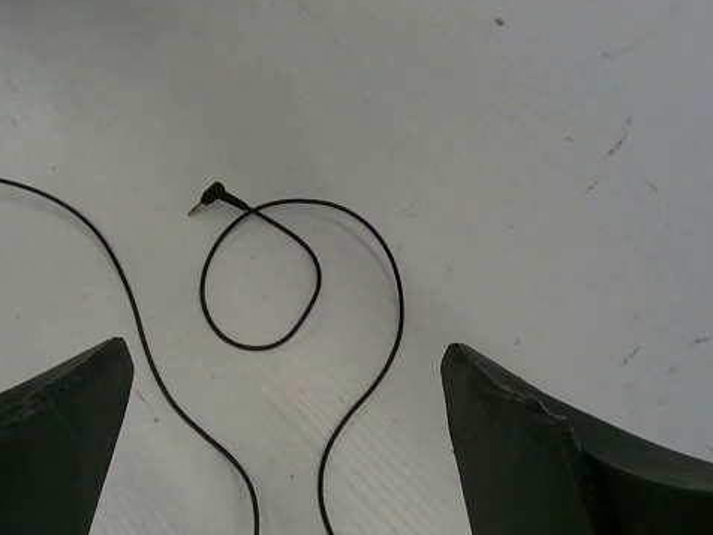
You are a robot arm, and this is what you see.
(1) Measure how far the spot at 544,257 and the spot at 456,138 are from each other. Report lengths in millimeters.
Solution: 89 mm
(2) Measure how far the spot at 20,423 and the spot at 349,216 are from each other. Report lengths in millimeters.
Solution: 258 mm
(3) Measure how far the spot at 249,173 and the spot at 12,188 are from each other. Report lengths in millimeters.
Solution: 131 mm
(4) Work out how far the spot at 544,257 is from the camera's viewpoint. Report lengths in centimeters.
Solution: 34.7 cm
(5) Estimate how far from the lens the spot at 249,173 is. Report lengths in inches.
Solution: 13.2 in
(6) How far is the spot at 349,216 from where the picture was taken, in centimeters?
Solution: 33.6 cm
